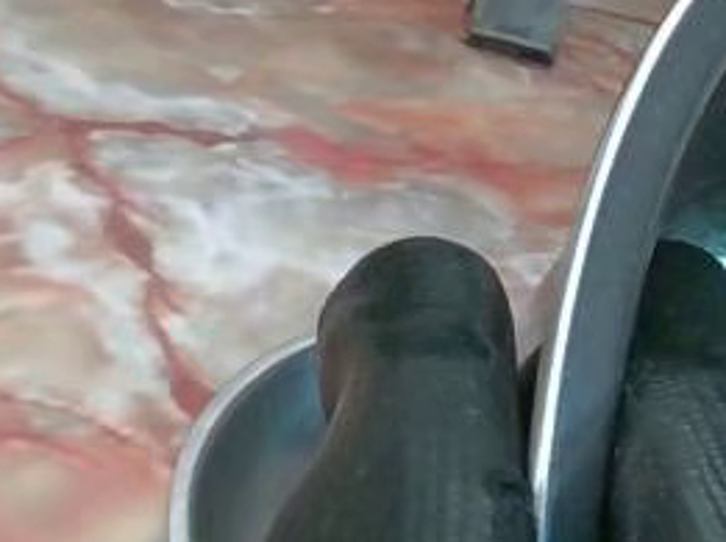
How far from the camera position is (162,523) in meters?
0.306

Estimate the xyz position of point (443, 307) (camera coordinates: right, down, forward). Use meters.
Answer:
(0.006, 0.003, 0.081)

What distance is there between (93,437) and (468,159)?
28.2cm

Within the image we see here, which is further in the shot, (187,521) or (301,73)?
(301,73)

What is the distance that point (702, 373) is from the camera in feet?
0.244

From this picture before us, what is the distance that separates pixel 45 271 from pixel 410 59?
32.5cm

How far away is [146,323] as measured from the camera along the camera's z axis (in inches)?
14.95

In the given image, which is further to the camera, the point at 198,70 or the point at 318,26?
the point at 318,26

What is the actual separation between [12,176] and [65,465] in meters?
0.162

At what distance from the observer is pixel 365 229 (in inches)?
18.44

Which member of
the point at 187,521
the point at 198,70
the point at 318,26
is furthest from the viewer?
the point at 318,26

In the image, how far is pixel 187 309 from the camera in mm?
391

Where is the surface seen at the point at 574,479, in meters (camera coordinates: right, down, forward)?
(0.014, 0.013, 0.072)

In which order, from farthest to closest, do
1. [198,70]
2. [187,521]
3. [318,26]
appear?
[318,26] → [198,70] → [187,521]

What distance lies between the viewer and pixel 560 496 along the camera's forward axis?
7.1 cm

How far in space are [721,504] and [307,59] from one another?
1.878 feet

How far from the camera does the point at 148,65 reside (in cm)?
56.0

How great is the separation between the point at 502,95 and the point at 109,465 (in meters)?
0.393

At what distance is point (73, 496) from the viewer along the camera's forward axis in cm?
30.8

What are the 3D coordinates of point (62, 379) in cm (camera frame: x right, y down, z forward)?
(-9.1, 3.3, 34.7)

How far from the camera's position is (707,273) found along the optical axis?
88mm

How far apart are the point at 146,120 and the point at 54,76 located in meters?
0.054
